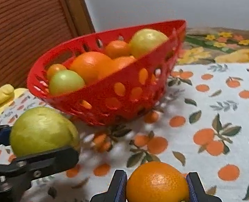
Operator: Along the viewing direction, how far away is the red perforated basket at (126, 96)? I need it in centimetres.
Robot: Around 23 cm.
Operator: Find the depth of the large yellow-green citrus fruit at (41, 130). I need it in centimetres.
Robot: Around 16 cm.
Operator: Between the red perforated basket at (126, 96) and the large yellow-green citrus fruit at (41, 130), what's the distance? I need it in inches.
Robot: Around 4 in.
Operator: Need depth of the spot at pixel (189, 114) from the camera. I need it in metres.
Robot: Around 0.27 m.
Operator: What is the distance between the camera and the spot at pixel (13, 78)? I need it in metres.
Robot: Around 1.01 m.
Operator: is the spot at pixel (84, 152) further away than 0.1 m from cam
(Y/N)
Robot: Y.
